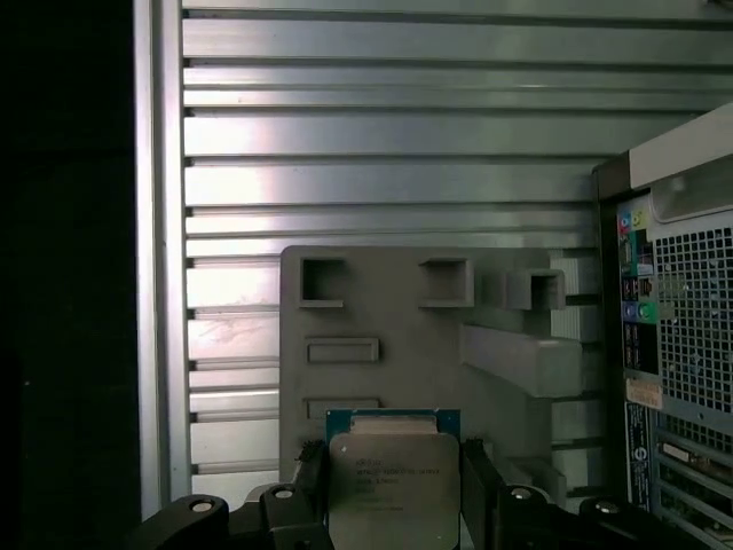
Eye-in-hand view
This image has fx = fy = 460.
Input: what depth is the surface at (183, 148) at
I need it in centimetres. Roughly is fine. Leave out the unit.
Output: 36
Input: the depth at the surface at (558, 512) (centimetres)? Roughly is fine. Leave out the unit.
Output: 11
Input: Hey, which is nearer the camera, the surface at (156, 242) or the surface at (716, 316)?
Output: surface at (716, 316)
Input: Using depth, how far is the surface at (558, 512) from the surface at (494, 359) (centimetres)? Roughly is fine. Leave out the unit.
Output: 19
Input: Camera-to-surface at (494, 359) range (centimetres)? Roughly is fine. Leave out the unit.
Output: 30
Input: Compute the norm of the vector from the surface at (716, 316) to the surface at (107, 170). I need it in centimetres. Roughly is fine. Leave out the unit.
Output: 125
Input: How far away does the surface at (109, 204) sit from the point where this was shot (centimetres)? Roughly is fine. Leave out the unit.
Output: 113
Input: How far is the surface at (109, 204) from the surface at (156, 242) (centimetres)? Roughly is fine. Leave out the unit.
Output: 92
